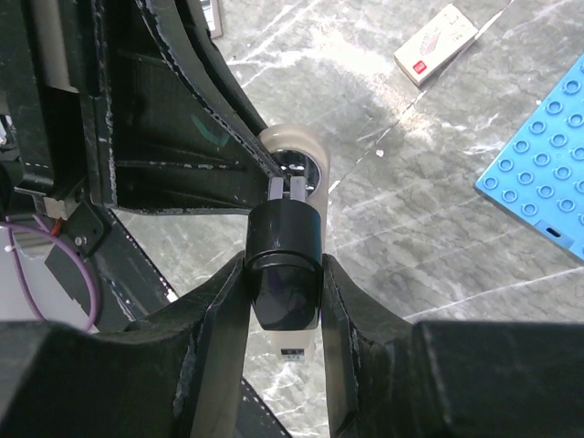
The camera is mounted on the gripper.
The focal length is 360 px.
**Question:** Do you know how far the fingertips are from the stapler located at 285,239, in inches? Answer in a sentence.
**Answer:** The stapler located at 285,239 sits 1.4 inches from the gripper's fingertips.

